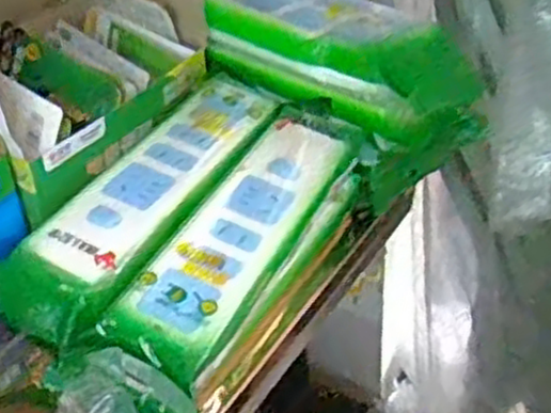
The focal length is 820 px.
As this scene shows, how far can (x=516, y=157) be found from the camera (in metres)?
0.643

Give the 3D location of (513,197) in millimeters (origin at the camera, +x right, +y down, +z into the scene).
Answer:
(184, -5, 657)

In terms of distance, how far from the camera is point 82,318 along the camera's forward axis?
1.360 feet

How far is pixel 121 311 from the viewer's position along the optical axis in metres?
0.401

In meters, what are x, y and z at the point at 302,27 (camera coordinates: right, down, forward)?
(0.017, -0.115, 0.547)

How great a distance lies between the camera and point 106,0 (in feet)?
1.962

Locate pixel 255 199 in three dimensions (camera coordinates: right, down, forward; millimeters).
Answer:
(-12, -3, 471)

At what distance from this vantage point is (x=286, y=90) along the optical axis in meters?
0.570

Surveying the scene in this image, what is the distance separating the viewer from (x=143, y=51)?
0.596 meters

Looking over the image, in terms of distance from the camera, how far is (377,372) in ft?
4.117

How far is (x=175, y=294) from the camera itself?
1.363 feet

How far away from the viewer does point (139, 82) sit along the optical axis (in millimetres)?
561
